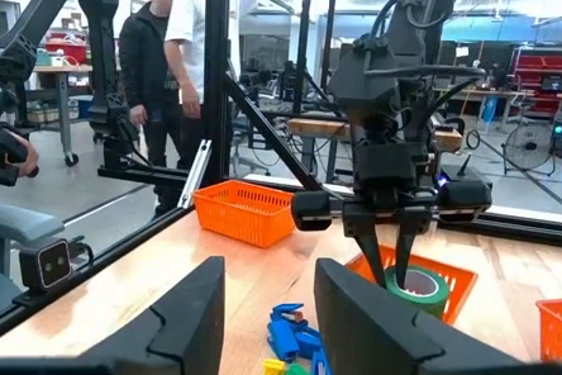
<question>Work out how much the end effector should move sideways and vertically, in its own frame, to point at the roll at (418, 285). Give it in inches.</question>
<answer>Right 6.5 inches, then down 6.1 inches.</answer>
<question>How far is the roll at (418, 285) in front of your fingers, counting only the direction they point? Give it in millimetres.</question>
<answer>~251 millimetres.</answer>
